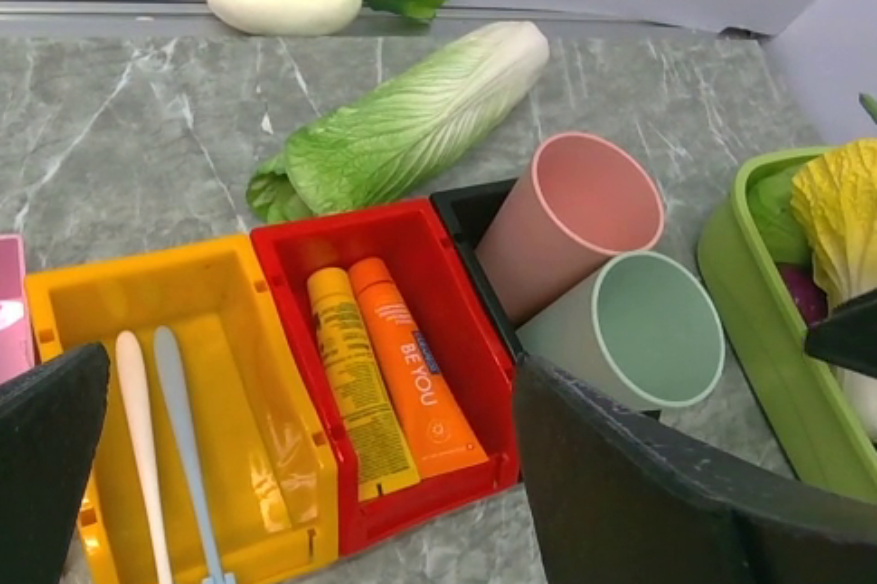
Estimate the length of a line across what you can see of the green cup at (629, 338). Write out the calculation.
Actual span: about 8.4 cm
Endpoints: (584, 279), (681, 407)
Span in the image = sqrt((681 - 584)^2 + (407 - 279)^2) = 161 px
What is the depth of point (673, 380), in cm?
39.9
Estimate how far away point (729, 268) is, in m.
0.548
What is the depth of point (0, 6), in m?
0.528
